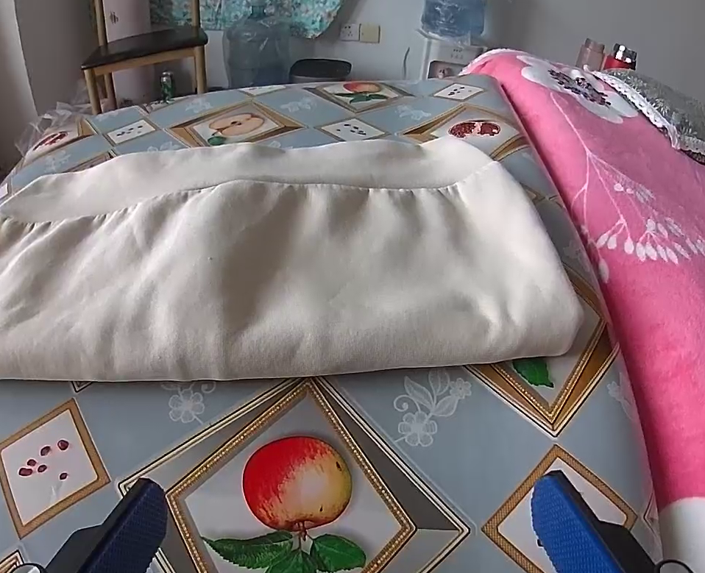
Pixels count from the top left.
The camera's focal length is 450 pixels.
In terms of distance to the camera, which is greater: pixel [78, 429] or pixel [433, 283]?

Pixel [433, 283].

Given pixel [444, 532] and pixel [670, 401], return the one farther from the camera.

That's pixel [670, 401].

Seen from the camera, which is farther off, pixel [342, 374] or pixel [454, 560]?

Pixel [342, 374] sits farther back.

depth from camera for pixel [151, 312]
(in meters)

Pixel [151, 312] sits about 0.247 metres away.

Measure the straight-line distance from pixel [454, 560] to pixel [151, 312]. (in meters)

About 0.213 metres apart.

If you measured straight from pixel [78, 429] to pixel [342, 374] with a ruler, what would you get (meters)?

It's about 0.166 metres.

